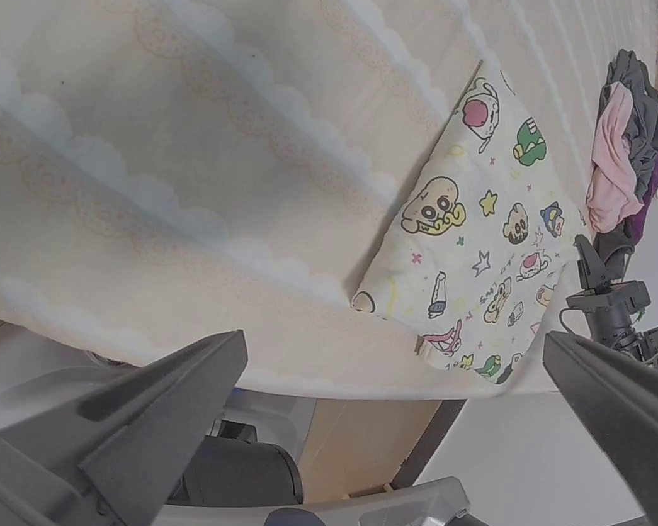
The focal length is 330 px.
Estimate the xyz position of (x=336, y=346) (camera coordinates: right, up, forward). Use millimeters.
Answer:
(5, -61, 243)

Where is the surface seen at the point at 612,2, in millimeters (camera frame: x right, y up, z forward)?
(520, 461, 327)

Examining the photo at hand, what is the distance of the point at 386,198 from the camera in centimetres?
21.6

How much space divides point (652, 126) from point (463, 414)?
49.13 inches

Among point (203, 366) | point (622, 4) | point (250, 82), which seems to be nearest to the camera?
point (203, 366)

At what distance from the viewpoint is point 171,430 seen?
2.92 inches

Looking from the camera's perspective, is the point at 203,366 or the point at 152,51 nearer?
the point at 203,366

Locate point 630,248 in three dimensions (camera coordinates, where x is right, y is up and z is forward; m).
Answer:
(0.622, -0.006, 0.510)

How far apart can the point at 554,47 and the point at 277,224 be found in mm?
371

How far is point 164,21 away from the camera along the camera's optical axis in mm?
113

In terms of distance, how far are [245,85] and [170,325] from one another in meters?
0.129

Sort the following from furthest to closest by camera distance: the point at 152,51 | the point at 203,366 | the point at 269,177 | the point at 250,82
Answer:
the point at 269,177 > the point at 250,82 > the point at 152,51 > the point at 203,366

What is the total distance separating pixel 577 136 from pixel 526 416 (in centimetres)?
113.1

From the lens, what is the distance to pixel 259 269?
0.614ft

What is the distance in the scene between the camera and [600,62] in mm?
349

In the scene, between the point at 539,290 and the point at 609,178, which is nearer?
the point at 539,290

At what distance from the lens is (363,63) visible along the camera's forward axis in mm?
168

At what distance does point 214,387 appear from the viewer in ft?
0.310

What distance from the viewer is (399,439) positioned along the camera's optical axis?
50.80 inches

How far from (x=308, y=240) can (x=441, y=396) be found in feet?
0.978

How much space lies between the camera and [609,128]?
38.6 centimetres

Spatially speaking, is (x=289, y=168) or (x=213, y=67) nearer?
(x=213, y=67)

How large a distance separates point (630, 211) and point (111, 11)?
79.3cm
